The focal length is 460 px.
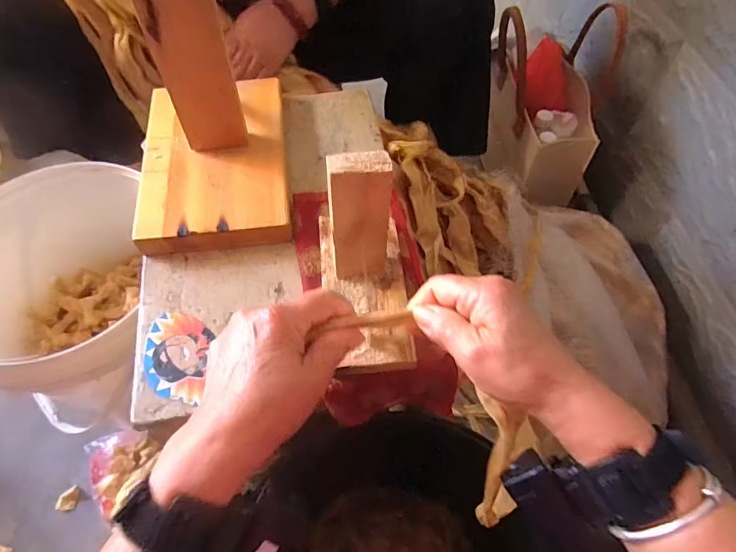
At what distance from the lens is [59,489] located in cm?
75.8

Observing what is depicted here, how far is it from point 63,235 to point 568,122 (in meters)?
0.90

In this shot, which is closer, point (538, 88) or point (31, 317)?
point (31, 317)

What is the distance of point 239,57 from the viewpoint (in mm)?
629

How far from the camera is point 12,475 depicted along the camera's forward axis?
752 mm

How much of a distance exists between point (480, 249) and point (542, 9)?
805 mm

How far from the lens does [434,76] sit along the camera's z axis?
2.557 ft

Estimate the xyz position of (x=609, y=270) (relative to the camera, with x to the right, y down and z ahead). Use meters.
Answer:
(0.399, -0.009, 0.764)

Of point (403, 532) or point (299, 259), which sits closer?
point (299, 259)

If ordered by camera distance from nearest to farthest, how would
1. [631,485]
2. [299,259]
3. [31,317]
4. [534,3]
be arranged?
[631,485]
[299,259]
[31,317]
[534,3]

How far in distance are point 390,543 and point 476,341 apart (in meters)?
0.44

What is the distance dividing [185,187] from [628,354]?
0.63m

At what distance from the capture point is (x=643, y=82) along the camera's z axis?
0.82 metres

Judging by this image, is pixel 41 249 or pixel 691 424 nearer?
pixel 41 249

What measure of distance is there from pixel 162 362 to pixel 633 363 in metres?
0.63

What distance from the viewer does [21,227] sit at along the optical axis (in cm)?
64.3

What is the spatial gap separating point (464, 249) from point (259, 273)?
37.2cm

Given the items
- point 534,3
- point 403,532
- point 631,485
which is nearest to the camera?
point 631,485

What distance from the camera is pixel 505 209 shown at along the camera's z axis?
0.74 metres

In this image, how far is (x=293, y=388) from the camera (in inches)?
10.61

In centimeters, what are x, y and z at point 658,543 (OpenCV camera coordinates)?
(15.4, 14.2, 24.6)

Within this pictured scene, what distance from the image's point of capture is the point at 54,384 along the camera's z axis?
527mm

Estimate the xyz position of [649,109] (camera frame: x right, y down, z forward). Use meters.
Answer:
(0.497, -0.294, 0.816)
